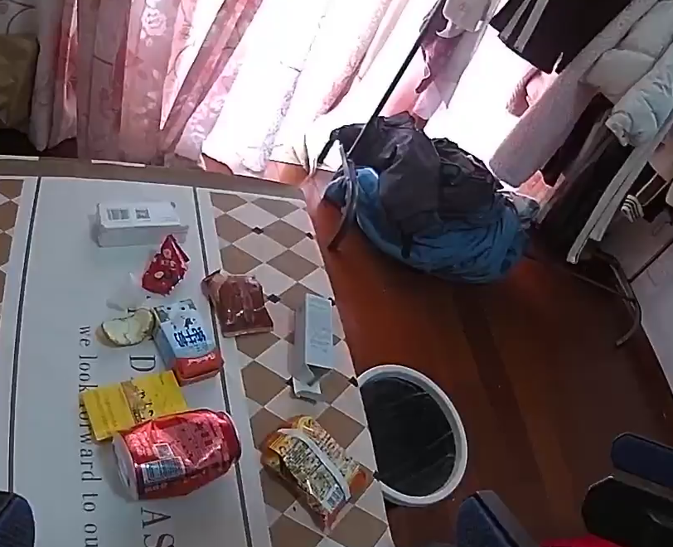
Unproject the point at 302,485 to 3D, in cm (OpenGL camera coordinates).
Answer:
(-3.0, -20.6, -46.9)

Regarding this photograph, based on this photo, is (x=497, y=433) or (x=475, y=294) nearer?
(x=497, y=433)

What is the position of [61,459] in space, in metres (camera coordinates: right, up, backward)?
(-0.249, -0.168, -0.396)

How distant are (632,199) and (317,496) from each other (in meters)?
1.51

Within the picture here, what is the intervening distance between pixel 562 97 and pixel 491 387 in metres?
0.81

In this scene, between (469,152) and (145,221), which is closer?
(145,221)

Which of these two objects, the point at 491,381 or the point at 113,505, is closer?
the point at 113,505

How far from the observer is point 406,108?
1471 mm

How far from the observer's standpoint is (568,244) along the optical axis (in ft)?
4.68

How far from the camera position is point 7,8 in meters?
0.96

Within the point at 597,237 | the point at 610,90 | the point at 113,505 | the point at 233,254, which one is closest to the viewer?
the point at 113,505

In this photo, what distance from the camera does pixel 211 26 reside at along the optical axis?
3.434 ft

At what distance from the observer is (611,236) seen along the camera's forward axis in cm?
209.7

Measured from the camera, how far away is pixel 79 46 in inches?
35.93

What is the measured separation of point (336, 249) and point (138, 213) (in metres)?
0.88

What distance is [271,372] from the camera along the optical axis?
0.56 m

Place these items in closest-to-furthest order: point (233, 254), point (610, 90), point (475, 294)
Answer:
point (233, 254), point (610, 90), point (475, 294)

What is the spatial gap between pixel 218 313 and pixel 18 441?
0.27 metres

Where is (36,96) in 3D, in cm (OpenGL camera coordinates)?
(-73.2, 48.3, -108.8)

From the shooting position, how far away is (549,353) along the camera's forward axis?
1605mm

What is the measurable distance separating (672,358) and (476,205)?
49.21 inches

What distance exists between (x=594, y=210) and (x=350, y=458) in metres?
1.17

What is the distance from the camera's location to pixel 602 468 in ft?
4.56
